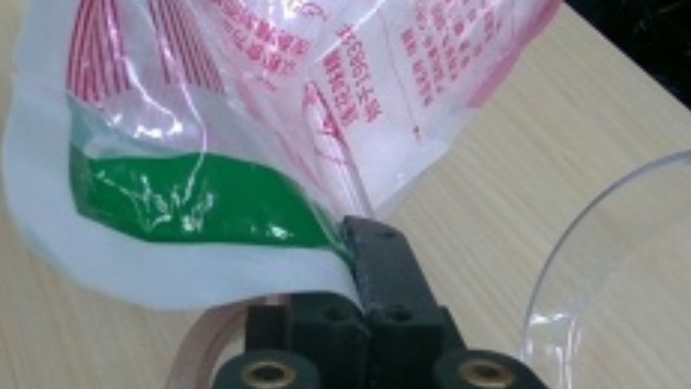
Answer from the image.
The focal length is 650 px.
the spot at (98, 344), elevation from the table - 0.0 cm.
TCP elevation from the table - 15.1 cm.
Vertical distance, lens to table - 23.5 cm.
